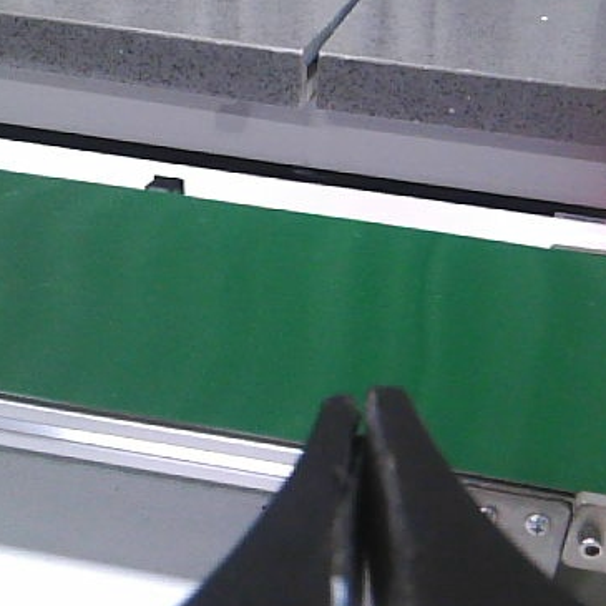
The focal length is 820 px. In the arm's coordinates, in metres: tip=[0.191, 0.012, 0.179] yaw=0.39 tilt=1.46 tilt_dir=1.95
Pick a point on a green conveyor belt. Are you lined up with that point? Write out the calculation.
Green conveyor belt: at (570, 372)
Spot straight below the gripper: below the image
Offset right in the image ~ 0.078 m
Offset up in the image ~ 0.154 m
Image right, in the arm's axes = (cos(yaw), sin(yaw)) = (cos(0.39), sin(0.39)) = (0.925, 0.380)
Image up, in the arm's axes = (-sin(yaw), cos(yaw)) = (-0.380, 0.925)
Move = offset right * image right + offset up * image up = 0.078 * (0.925, 0.380) + 0.154 * (-0.380, 0.925) = (0.014, 0.172) m
Goal = tip + move = (0.191, 0.012) + (0.014, 0.172) = (0.205, 0.184) m
Length of the move = sqrt(0.014**2 + 0.172**2) = 0.173 m
Lined up (within 0.02 m)? 0.173 >= 0.02, so no
